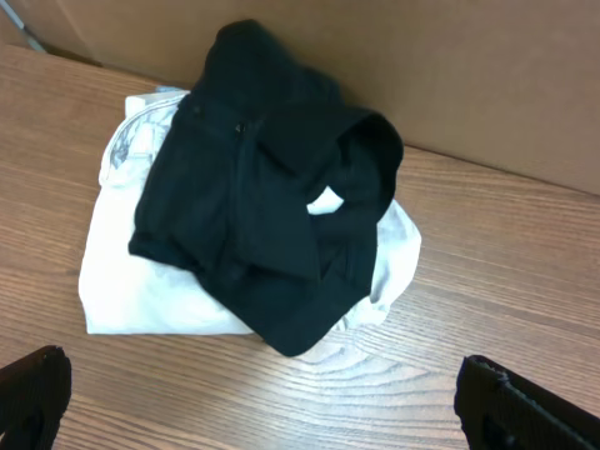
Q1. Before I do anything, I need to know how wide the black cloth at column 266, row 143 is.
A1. 213 millimeters

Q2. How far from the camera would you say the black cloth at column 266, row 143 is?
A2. 335 millimeters

